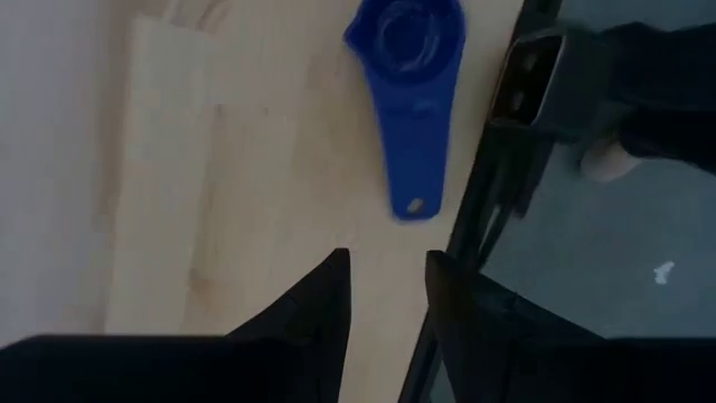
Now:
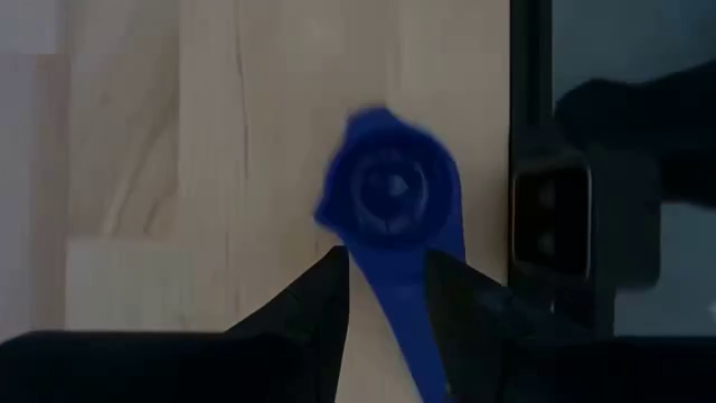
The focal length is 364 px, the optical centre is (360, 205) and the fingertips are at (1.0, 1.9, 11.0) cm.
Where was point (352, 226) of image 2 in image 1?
[370, 51]
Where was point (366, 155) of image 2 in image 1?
[397, 3]
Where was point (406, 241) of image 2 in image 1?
[410, 81]
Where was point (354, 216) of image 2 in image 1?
[373, 44]
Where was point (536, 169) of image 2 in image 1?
[528, 42]
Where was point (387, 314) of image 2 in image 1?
[384, 132]
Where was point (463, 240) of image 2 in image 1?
[455, 90]
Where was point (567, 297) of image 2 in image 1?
[519, 143]
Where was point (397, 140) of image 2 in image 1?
out of view
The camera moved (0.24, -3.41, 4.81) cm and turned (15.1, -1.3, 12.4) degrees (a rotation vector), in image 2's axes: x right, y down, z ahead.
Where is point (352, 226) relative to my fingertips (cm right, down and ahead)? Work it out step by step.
Same point in image 1: (370, 51)
Lens distortion: small
With the camera's turn undone = (370, 51) rotated by (-15.1, 1.3, -12.4) degrees = (356, 155)
Shift in y = 155 - 226 = -71 px
Pixels from centre = 155 - 205 = -50 px
Depth = (focal length * move down - pixels from centre * move ahead) / shift = (364 * (-3.41) - (-50) * 4.81) / (-71) = (-1241.24 - (-240.5)) / (-71) = -1000.74 / (-71) = 14.1 cm
Right of the camera = (x - centre x) * depth / focal length = (352 - 360) * 14.1 / 364 = -0.3 cm
Down from the camera = (y - centre y) * depth / focal length = (226 - 205) * 14.1 / 364 = 0.8 cm
From the fingertips = (right, down, depth) - fingertips = (-0.3, 0.8, 14.1) - (1.0, 1.9, 11.0) = (-1.3, -1.1, 3.1) cm
Between the fingers? no
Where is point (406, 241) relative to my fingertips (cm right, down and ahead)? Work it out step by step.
Same point in image 1: (410, 81)
Lens distortion: small
With the camera's turn undone = (410, 81) rotated by (-15.1, 1.3, -12.4) degrees = (399, 172)
Shift in y = 172 - 241 = -69 px
Pixels from centre = 172 - 205 = -33 px
Depth = (focal length * move down - pixels from centre * move ahead) / shift = (364 * (-3.41) - (-33) * 4.81) / (-69) = (-1241.24 - (-158.73)) / (-69) = -1082.51 / (-69) = 15.7 cm
Right of the camera = (x - centre x) * depth / focal length = (406 - 360) * 15.7 / 364 = 2.0 cm
Down from the camera = (y - centre y) * depth / focal length = (241 - 205) * 15.7 / 364 = 1.6 cm
From the fingertips = (right, down, depth) - fingertips = (2.0, 1.6, 15.7) - (1.0, 1.9, 11.0) = (1.0, -0.3, 4.7) cm
Between the fingers? no
